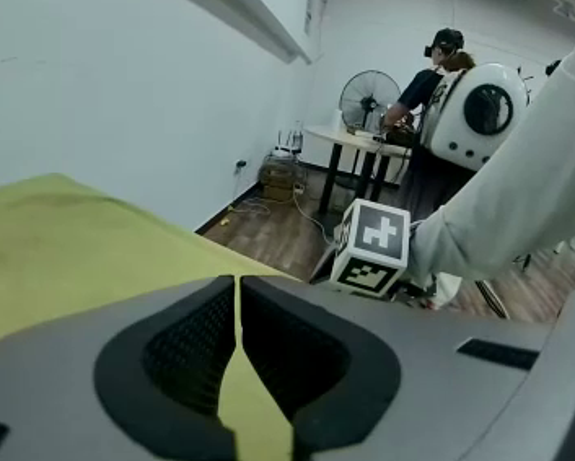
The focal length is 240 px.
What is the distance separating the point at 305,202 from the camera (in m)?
2.30

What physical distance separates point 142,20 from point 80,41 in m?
0.25

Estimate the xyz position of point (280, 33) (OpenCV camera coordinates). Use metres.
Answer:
(0.018, -1.477, 1.487)

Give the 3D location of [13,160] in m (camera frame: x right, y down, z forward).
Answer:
(-0.640, -0.118, 0.345)

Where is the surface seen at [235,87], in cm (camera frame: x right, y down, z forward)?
(-29.0, -84.9, 127.0)

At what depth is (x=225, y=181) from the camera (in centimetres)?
162.4

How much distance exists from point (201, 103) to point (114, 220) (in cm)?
94.2

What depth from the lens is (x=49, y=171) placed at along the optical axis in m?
0.46

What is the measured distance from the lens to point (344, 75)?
2702 mm

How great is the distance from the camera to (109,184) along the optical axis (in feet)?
2.25

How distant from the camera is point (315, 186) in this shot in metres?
2.73

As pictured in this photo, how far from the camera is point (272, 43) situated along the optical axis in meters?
1.55

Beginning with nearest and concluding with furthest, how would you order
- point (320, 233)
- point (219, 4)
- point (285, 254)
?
point (219, 4), point (285, 254), point (320, 233)

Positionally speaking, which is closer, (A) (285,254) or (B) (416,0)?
(A) (285,254)

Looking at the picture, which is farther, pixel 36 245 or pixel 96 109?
pixel 96 109

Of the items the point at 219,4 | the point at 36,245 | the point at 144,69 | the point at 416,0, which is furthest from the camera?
the point at 416,0

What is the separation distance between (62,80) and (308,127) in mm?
1551

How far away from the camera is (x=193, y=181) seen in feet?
3.99

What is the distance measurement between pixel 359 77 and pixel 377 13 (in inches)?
36.13

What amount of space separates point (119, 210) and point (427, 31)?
3637 millimetres

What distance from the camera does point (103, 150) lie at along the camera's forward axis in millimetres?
603

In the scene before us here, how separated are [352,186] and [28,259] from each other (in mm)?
2875

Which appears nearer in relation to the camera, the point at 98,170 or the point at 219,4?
the point at 98,170
